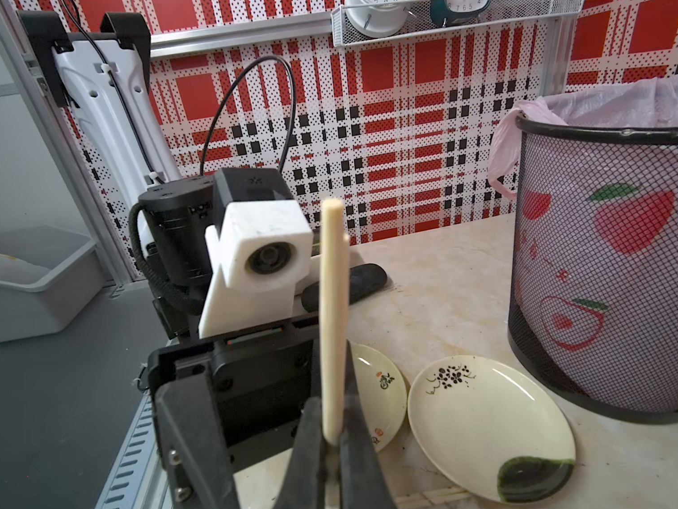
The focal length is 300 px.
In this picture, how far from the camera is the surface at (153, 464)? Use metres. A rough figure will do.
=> 0.32 m
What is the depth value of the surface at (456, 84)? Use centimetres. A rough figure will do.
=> 67 cm
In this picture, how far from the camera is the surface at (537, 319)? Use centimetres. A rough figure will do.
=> 35 cm
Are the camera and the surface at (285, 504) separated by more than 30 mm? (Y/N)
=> Y
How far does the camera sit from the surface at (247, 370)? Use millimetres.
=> 152 mm
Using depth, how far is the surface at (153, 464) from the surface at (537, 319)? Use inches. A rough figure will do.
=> 18 in
